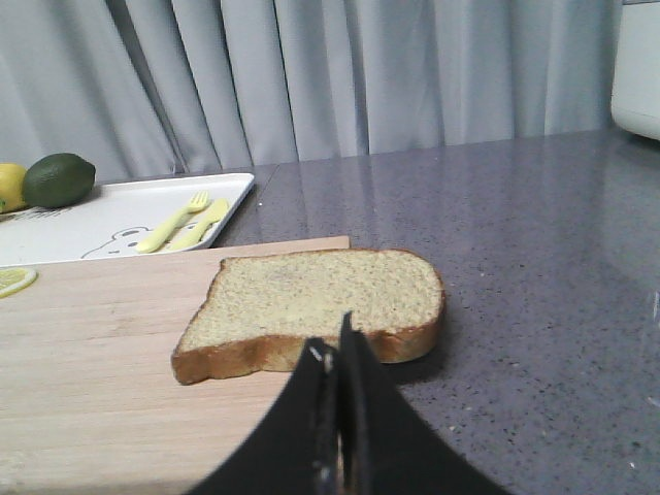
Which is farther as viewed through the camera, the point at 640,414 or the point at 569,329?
the point at 569,329

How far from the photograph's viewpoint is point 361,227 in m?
0.48

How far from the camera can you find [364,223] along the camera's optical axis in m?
0.49

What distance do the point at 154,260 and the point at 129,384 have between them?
16.6cm

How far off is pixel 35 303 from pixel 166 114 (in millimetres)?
459

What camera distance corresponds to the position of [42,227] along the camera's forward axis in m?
0.58

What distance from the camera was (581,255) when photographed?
373mm

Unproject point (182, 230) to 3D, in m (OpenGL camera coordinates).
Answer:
(-0.148, 0.005, -0.519)

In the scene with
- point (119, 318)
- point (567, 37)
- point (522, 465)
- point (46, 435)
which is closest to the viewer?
point (522, 465)

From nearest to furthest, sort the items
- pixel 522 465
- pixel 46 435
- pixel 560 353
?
pixel 522 465 < pixel 46 435 < pixel 560 353

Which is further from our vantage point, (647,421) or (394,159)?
(394,159)

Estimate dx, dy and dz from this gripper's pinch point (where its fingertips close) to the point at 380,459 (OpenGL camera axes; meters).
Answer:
(0.004, 0.002, 0.049)

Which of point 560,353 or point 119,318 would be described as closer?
point 560,353

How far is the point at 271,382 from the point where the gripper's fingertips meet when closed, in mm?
145

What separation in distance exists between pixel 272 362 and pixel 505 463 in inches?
4.53

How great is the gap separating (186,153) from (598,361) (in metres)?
0.66

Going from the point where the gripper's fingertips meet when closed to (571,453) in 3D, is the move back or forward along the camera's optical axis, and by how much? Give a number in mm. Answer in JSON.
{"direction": "forward", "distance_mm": 92}

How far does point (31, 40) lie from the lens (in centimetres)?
72.1

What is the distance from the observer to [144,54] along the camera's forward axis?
0.72m

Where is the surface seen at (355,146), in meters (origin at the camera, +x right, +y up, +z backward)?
(0.042, 0.132, -0.754)

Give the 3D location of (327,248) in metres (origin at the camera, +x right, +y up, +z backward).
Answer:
(0.000, -0.010, -0.400)

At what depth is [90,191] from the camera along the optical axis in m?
0.68

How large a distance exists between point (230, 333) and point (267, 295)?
42 millimetres

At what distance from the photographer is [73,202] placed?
668 mm

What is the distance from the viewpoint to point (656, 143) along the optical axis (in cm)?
63.0

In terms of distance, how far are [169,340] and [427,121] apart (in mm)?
546

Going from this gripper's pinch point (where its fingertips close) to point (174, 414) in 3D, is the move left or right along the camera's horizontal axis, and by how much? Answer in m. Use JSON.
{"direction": "left", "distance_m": 0.074}
